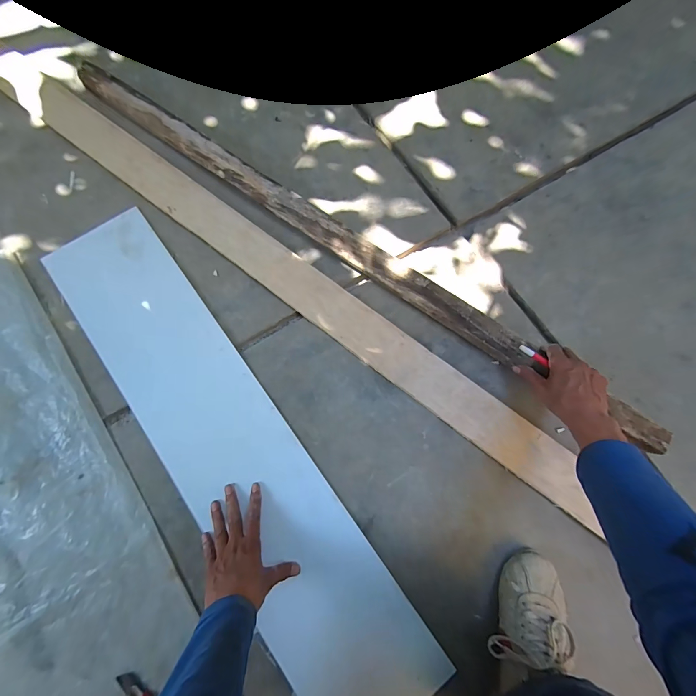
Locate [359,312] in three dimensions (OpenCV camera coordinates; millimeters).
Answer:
(22, -67, 600)

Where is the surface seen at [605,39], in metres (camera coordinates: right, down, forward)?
(0.624, -0.747, 0.761)

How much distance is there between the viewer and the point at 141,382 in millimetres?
570

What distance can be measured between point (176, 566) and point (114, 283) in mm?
511

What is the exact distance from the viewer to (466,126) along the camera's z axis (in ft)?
2.320

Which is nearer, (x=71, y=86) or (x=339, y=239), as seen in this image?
(x=339, y=239)

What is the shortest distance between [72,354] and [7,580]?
364 millimetres

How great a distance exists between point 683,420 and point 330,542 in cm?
68.5

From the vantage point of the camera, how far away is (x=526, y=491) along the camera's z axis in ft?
1.781

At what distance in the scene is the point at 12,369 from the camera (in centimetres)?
56.3

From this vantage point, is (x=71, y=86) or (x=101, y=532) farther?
(x=71, y=86)

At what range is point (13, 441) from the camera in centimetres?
53.6

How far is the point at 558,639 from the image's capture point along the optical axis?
454mm

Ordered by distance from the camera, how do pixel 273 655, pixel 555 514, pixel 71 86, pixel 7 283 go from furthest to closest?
pixel 71 86 → pixel 7 283 → pixel 555 514 → pixel 273 655

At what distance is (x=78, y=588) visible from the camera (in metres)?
0.487

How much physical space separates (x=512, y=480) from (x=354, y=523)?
0.929 ft

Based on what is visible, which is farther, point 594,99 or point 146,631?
point 594,99

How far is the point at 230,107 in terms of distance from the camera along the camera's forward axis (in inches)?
27.74

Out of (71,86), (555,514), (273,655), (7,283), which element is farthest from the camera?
(71,86)

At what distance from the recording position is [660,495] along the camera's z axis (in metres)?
0.318

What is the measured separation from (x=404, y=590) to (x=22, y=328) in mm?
809

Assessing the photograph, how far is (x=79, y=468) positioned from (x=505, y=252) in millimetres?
888

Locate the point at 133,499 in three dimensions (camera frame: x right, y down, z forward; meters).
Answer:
(-0.357, 0.253, 0.523)
